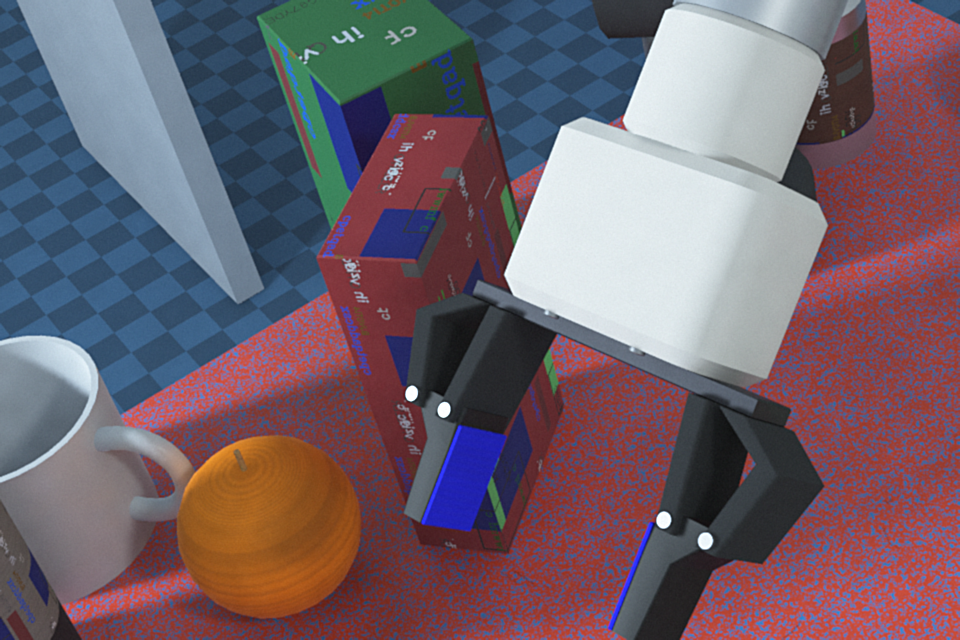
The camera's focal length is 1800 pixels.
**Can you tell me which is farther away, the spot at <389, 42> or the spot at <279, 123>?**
That would be the spot at <279, 123>.

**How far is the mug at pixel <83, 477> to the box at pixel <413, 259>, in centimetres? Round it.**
20 cm or so.

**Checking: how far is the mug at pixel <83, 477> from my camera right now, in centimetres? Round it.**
Depth: 74 cm.

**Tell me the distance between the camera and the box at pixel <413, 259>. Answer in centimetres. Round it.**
Looks like 63 cm.

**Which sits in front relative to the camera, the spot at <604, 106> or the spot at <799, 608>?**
Closer: the spot at <799, 608>

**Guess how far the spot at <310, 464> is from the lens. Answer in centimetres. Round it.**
The depth is 71 cm.

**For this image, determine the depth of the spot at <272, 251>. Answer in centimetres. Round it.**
Close to 236 cm.

